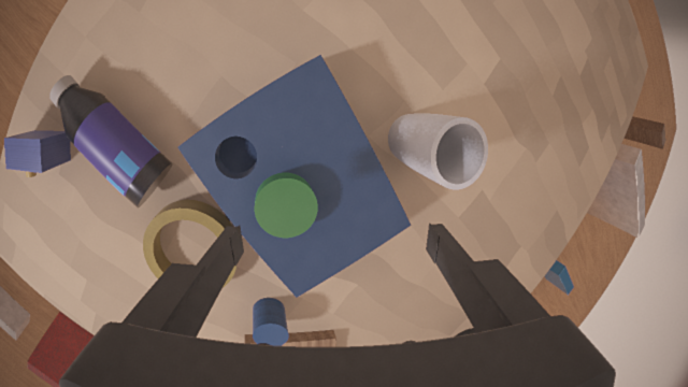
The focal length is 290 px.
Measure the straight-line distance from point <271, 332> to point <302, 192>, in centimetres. around 17 cm
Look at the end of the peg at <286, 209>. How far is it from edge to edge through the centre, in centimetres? around 5 cm
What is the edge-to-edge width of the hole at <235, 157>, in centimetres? around 3 cm
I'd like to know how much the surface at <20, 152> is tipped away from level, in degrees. around 0 degrees
